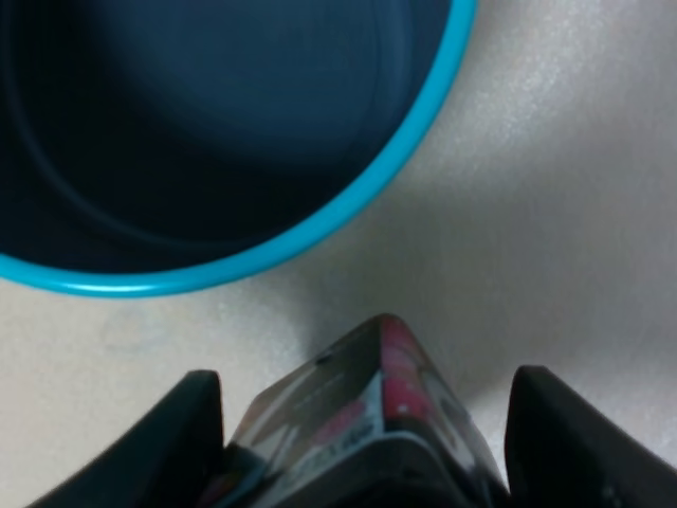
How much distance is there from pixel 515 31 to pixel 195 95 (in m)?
0.084

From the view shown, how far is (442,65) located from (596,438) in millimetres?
61

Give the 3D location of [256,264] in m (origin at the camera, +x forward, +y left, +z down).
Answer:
(0.103, 0.013, 0.002)

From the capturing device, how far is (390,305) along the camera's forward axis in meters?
0.167

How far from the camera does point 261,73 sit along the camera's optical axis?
0.169 m

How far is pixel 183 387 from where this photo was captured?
106 millimetres

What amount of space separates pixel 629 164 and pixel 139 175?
0.126 metres

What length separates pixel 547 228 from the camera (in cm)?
16.6

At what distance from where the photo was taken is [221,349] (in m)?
0.169

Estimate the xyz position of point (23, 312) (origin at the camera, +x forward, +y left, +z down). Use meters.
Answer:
(0.170, 0.082, 0.016)

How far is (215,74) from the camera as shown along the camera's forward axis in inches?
6.65

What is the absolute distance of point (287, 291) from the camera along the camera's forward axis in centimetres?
16.8

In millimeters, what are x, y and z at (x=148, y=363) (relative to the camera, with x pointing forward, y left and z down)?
(169, 49, 30)

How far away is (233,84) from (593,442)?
4.87 inches

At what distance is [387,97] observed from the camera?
0.545 feet

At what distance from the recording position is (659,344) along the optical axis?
0.544 feet

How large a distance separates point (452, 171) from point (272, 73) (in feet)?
0.175

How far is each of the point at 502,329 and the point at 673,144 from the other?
6.3cm
